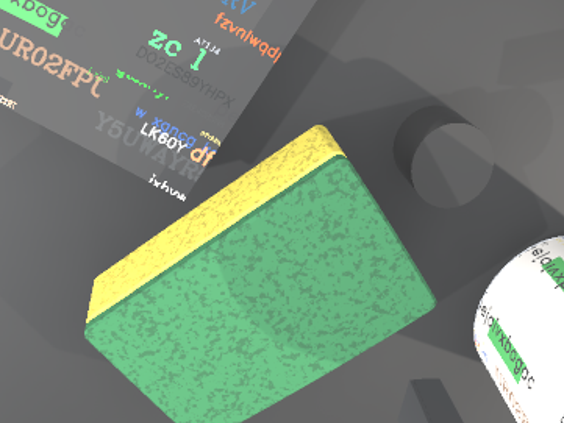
(1) Is the sponge at (258,291) in front of the spot at (525,263), as seen from the camera?
a. No b. Yes
Solution: b
(2) So how far is the spot at (25,400) from the sponge at (258,291)?
a. 64 millimeters b. 128 millimeters
Solution: b
(3) Depth of the spot at (17,116) from the viewer?
a. 207 millimeters b. 94 millimeters c. 43 millimeters d. 19 millimeters
Solution: a
(4) Which is nearest the camera out of the spot at (25,400) and the spot at (202,161)?
a. the spot at (25,400) b. the spot at (202,161)
Solution: b
(5) Estimate the camera's range to the spot at (186,227).
a. 221 millimeters b. 140 millimeters
Solution: a
